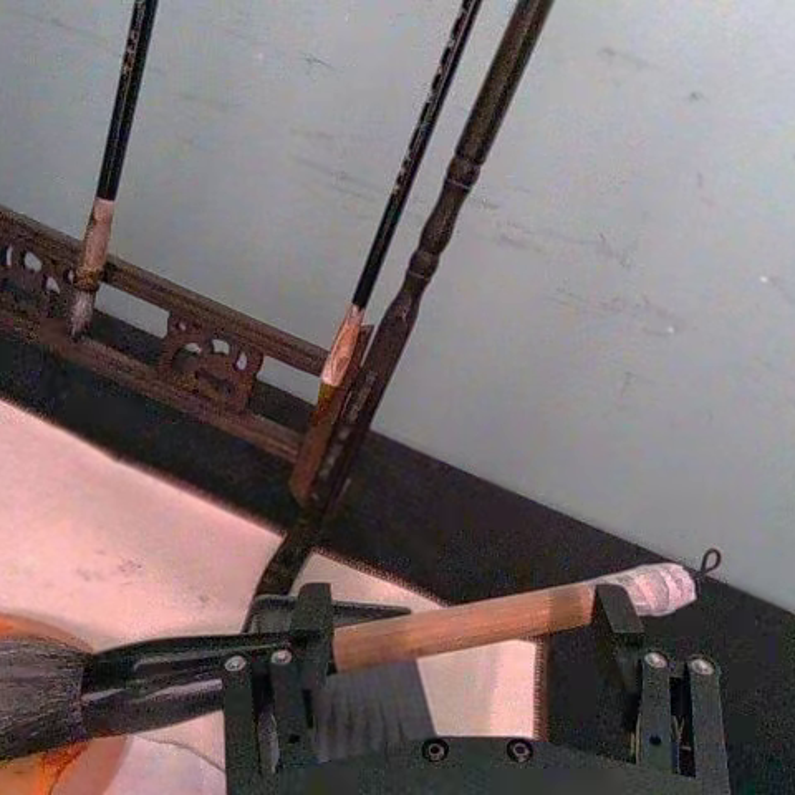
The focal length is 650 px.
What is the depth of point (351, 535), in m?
0.369
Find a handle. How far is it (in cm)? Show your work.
Location: (462, 626)
Opposite edges: (464, 604), (472, 647)
Apparent size = √((472 - 464)² + (647 - 604)²) = 44 px
Physical size ≈ 1.3 cm
Distance = focal length × physical size / apparent size = 650 × 1.3 / 44 = 19.2 cm
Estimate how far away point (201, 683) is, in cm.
18.9
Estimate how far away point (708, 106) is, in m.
0.382
